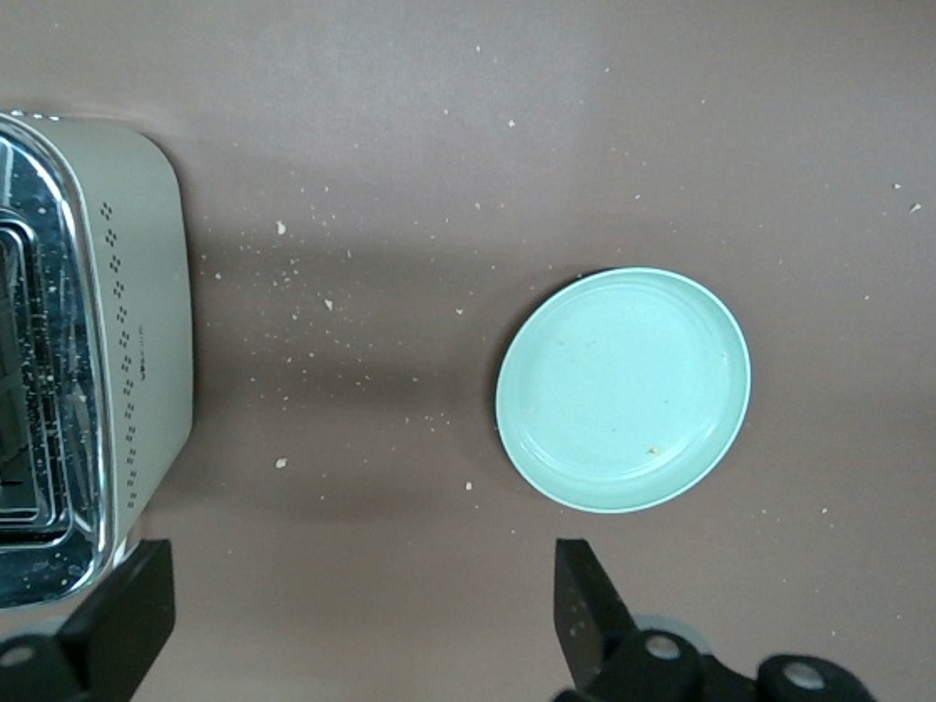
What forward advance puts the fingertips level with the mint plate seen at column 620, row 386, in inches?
13.6
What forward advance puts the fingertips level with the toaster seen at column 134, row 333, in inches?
7.3
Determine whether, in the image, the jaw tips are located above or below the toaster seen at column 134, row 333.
below
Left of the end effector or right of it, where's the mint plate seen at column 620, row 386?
right
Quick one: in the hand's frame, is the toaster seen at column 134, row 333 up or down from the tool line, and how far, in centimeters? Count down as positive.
-3.2
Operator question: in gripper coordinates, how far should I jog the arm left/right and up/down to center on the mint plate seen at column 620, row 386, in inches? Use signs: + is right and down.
[7.1, 1.2]
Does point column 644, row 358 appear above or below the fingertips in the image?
above
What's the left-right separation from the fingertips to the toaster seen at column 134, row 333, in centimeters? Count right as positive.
-13.6
